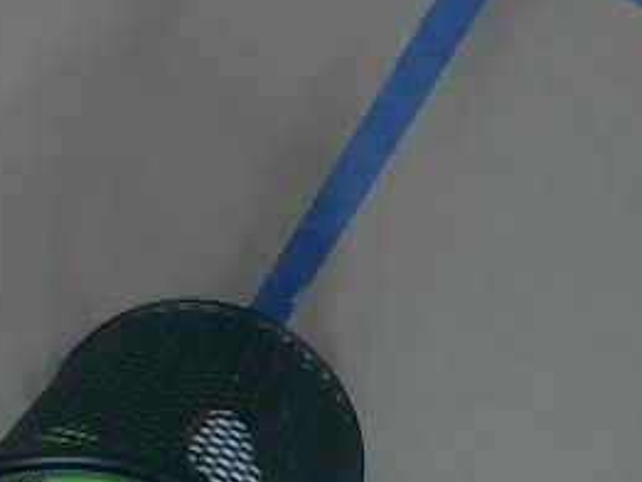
What's the camera's distance to the point at (571, 372) (inches)?
Answer: About 10.8 inches from the camera.
What distance separates the point at (75, 146) from the camera (inches)?
Answer: It's 10.7 inches away.
Please tell me the depth of the point at (50, 375) as seen from the camera. [inches]
Answer: About 11.4 inches from the camera.
